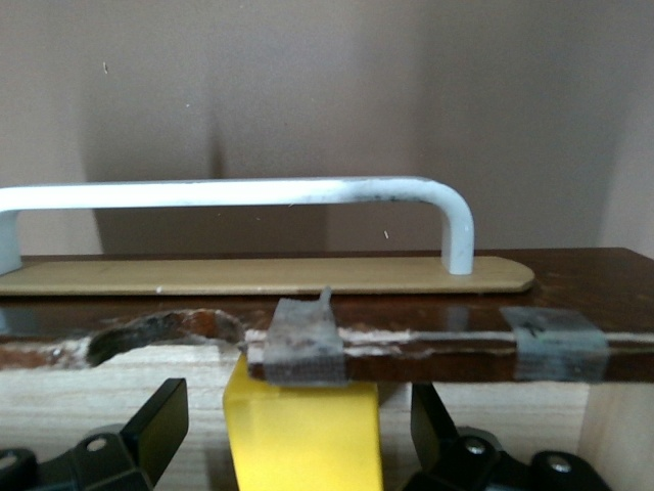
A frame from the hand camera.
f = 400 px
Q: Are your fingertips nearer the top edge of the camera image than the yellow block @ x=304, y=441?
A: yes
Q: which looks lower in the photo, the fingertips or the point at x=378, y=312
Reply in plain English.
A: The fingertips are lower in the photo.
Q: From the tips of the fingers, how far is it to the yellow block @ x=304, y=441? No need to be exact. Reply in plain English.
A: roughly 3 cm
